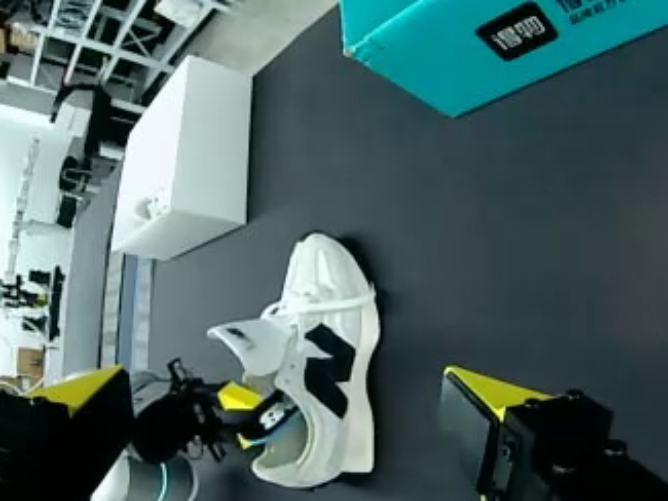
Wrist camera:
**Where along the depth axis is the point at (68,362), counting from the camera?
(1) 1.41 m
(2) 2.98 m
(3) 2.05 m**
3

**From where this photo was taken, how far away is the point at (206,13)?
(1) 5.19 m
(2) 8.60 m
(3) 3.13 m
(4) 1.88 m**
3

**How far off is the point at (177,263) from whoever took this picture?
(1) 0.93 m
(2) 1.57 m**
1

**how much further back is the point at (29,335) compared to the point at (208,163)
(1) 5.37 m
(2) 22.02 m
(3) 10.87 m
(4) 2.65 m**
4

